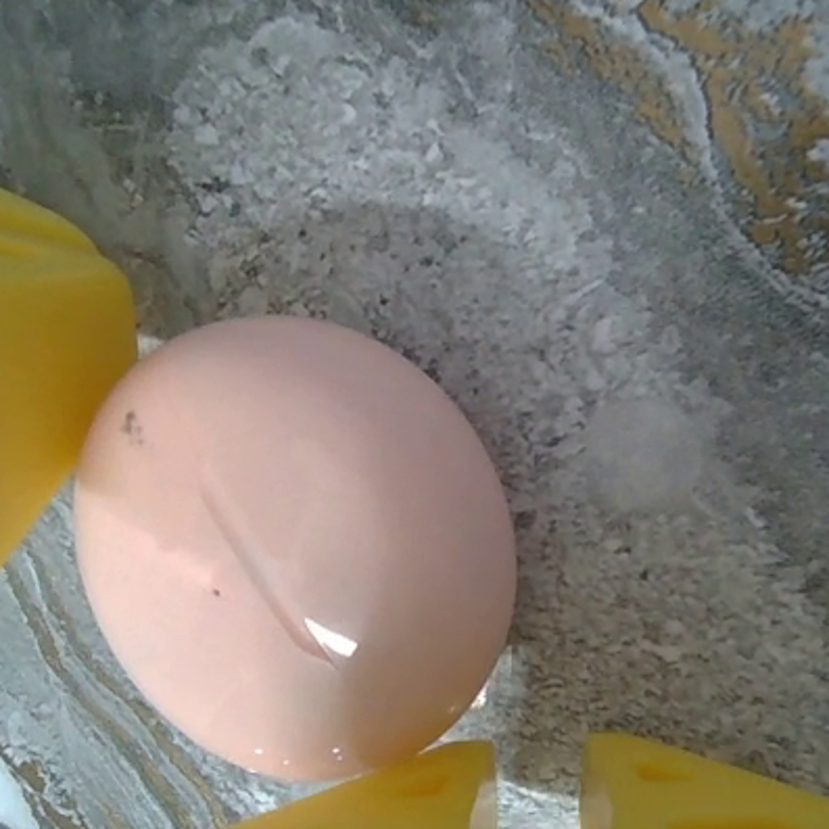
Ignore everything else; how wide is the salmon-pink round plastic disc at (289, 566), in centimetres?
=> 4.5 cm
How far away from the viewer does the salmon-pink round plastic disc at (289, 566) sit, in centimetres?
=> 7.3 cm
